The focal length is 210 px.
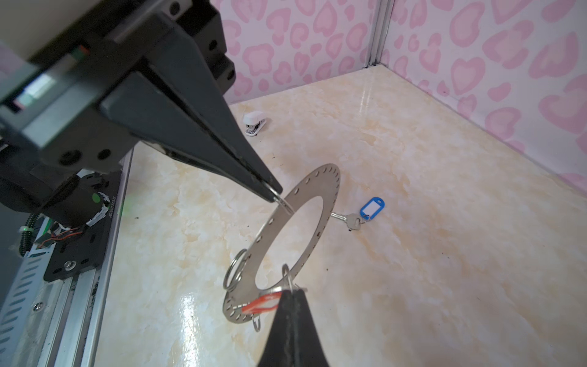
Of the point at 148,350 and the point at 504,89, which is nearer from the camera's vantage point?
the point at 148,350

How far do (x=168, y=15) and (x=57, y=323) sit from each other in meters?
0.374

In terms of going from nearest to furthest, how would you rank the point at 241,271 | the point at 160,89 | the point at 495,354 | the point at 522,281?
the point at 160,89
the point at 241,271
the point at 495,354
the point at 522,281

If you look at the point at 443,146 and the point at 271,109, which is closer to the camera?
the point at 443,146

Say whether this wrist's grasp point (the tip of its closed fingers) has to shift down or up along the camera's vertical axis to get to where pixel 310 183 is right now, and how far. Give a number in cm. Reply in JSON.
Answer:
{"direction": "up", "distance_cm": 5.1}

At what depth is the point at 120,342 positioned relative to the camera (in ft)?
0.797

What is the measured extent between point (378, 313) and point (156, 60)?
0.962 ft

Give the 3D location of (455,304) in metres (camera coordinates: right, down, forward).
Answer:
(0.194, 0.133, 0.244)

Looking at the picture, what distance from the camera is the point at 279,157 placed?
41.3 centimetres

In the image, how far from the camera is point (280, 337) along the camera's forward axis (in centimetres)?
6.7

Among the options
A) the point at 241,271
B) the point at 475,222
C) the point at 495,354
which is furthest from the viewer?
the point at 475,222

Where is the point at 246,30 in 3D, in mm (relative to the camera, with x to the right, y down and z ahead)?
(-118, -371, 529)

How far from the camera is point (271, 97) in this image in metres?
0.555

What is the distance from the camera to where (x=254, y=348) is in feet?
0.758

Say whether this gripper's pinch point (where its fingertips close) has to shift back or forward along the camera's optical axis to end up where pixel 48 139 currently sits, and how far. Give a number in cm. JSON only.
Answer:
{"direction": "back", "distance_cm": 2.3}

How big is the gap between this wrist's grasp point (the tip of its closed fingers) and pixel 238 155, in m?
0.068

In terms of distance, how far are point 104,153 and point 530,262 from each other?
44.8cm

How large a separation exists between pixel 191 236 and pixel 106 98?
279 mm

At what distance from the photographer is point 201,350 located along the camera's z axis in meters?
0.233

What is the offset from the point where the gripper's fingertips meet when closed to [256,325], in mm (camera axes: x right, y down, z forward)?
(-40, 104, 146)

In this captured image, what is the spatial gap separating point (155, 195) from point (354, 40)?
67.4 centimetres

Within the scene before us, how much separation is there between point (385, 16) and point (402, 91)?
0.235 metres

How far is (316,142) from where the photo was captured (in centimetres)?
43.3

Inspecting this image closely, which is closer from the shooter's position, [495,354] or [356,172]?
[495,354]

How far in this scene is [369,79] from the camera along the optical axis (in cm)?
58.0

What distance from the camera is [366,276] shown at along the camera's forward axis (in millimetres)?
268

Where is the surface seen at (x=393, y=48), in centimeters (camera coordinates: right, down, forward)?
(30.2, -37.9, 61.3)
